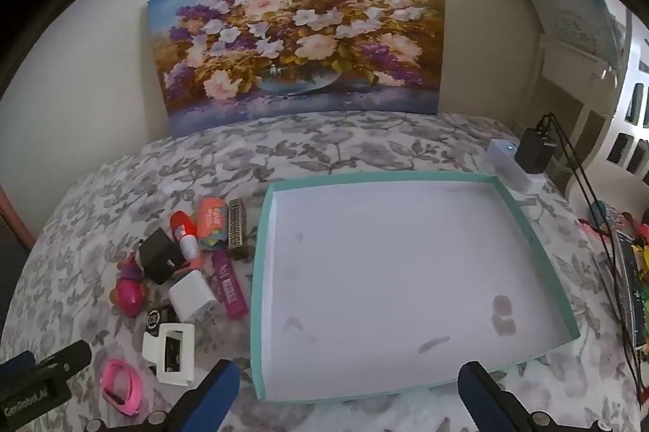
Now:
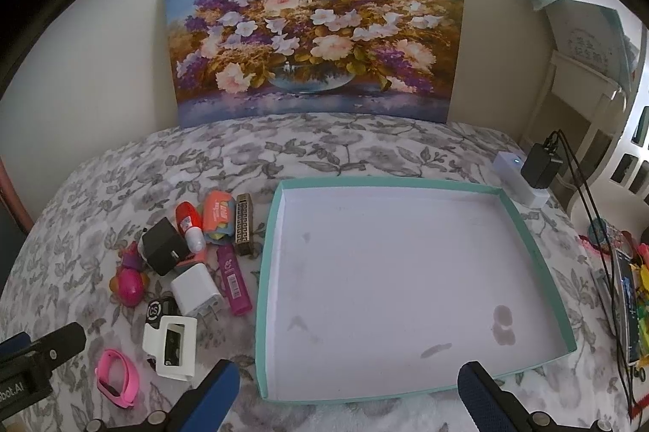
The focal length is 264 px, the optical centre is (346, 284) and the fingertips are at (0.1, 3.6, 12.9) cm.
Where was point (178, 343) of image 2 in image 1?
[178, 349]
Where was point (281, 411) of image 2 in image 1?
[280, 411]
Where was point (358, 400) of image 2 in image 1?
[357, 397]
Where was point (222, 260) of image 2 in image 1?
[217, 266]
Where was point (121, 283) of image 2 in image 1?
[121, 294]
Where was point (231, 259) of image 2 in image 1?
[226, 264]
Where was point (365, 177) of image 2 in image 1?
[356, 174]
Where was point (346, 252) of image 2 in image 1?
[339, 250]
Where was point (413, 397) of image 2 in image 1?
[412, 392]
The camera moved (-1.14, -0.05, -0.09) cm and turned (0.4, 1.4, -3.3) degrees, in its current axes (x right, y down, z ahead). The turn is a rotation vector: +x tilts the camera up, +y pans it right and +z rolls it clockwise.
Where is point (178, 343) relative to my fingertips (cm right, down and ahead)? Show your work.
Same point in image 1: (178, 349)
Lens distortion: too large to triangulate
Depth ≈ 18.3 cm
Right of the camera ≈ -14.0 cm
Down from the camera ≈ 4.9 cm
From the fingertips = (right, down, depth) - fingertips = (-14.0, 4.9, 18.3) - (0.1, 3.6, 12.9) = (-14.1, 1.3, 5.4) cm
Between the fingers? no
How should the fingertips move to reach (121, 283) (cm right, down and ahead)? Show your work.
Same point in image 1: (121, 294)
Lens distortion: too large to triangulate
Depth ≈ 20.0 cm
Right of the camera ≈ -23.4 cm
Down from the camera ≈ -0.1 cm
From the fingertips = (right, down, depth) - fingertips = (-23.4, -0.1, 20.0) - (0.1, 3.6, 12.9) = (-23.5, -3.7, 7.1) cm
Between the fingers? no
